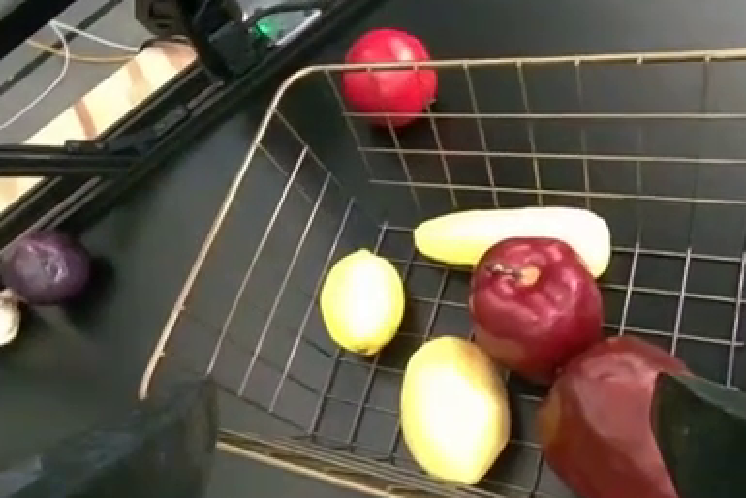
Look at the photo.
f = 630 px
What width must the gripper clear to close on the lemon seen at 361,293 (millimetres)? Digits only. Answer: 53
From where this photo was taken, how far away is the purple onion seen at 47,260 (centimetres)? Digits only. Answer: 51.2
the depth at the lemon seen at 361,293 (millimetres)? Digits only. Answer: 386
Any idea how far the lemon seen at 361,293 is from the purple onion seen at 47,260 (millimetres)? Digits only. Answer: 292
